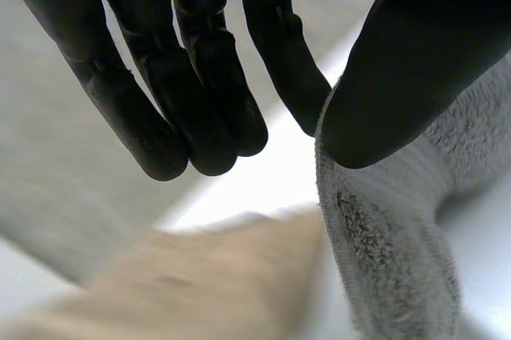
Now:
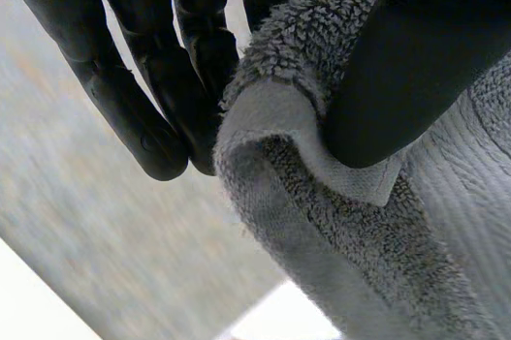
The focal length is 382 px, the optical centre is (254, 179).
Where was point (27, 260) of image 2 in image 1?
out of view
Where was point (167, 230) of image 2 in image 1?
[70, 124]
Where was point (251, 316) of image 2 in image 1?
[181, 211]
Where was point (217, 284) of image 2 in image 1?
[140, 181]
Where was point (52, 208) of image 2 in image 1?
out of view
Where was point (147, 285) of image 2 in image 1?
[60, 188]
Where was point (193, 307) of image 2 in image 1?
[117, 208]
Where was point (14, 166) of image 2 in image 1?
out of view
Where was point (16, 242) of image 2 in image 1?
out of view
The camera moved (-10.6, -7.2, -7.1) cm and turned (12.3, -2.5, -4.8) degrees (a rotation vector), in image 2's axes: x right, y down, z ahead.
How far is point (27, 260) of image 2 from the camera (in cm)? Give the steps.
In image 1: out of view, so can't triangulate
Estimated depth ≈ 65.8 cm
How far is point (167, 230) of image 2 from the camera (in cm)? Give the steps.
In image 1: (70, 124)
Lens distortion: small
Without the rotation = (70, 124) rotated by (-12.3, 2.5, 4.8) degrees = (94, 193)
Disparity in x = 94 - 167 = -73 px
Pixels from centre = 94 - 254 = -160 px
Depth = (focal length × move right - pixels from centre × move ahead) / disparity = (382 × (-10.6) - (-160) × (-7.1)) / (-73) = (-4049.2 - 1136) / (-73) = -5185.2 / (-73) = 71.0 cm
